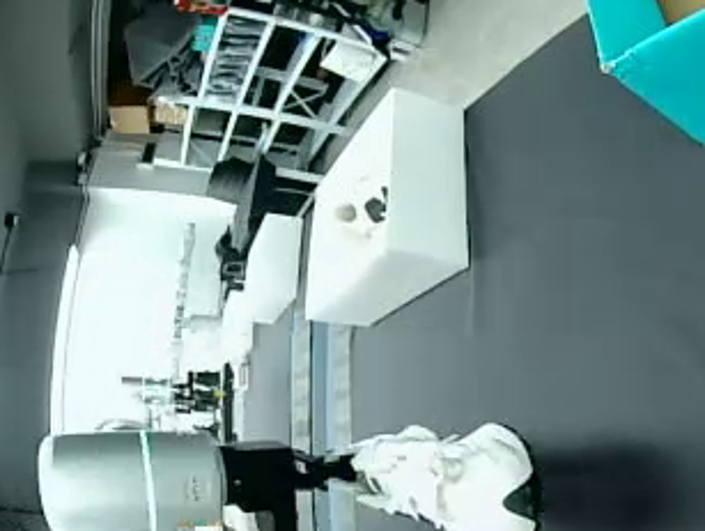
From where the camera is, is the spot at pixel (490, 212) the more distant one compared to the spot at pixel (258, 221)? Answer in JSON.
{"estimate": false}
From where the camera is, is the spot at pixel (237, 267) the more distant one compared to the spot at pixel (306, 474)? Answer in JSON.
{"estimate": true}
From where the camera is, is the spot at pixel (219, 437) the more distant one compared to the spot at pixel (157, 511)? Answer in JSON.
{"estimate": true}
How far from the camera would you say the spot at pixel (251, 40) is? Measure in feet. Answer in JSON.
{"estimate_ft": 11.2}
